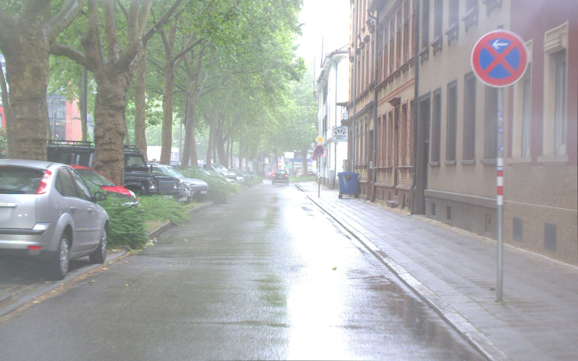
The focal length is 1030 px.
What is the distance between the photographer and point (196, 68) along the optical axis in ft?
182

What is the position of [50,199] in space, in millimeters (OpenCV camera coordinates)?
(-2846, 265, 12397)

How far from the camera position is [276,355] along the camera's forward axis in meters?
8.06

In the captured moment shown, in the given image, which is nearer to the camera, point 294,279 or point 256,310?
point 256,310

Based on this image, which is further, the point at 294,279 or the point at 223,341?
the point at 294,279

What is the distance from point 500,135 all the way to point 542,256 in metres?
5.20

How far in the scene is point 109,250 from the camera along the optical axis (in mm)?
15392

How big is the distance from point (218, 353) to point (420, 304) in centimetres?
360

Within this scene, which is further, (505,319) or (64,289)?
(64,289)

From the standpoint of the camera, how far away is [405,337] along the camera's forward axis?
9.13 metres

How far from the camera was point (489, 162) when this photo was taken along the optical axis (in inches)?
845

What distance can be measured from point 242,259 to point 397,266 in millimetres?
2494

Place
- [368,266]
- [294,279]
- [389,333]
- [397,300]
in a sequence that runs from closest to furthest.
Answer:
1. [389,333]
2. [397,300]
3. [294,279]
4. [368,266]

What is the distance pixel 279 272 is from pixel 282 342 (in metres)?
5.60

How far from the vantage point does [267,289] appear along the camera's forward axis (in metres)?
12.2

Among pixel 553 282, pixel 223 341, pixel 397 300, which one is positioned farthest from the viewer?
pixel 553 282

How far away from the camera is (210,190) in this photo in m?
41.7

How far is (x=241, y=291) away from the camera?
12.1 m

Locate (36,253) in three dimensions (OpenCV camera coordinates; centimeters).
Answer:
(-316, 96, 1299)

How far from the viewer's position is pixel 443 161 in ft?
89.5

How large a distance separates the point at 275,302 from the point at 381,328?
6.85ft

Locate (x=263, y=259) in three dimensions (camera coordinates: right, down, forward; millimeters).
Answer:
(-372, 1294, 16246)

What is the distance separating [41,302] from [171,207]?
1540 cm
